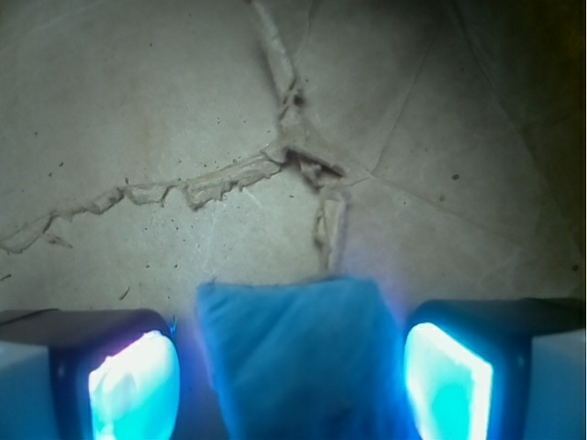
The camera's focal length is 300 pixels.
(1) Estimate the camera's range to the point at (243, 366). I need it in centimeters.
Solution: 6
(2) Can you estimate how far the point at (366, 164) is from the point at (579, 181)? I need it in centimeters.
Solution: 5
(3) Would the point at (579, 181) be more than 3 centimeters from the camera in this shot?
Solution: yes
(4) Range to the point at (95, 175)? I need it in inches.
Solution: 3
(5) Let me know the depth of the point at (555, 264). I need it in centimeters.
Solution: 6
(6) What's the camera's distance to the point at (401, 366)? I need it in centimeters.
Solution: 6
